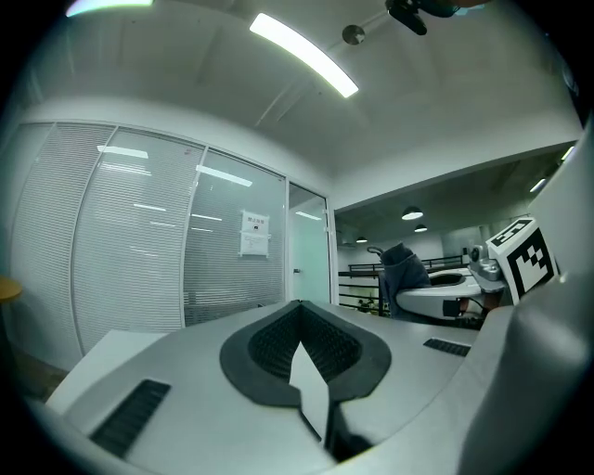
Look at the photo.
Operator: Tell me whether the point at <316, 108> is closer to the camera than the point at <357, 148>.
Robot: yes
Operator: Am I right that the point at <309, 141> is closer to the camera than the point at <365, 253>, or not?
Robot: yes
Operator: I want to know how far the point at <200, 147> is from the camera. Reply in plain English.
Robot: The point at <200, 147> is at a depth of 4.1 feet.
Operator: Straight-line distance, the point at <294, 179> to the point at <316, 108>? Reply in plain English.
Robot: The straight-line distance between the point at <294, 179> and the point at <316, 108> is 4.6 feet.
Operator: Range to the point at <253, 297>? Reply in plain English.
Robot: Looking through the camera, the point at <253, 297> is about 4.7 feet away.
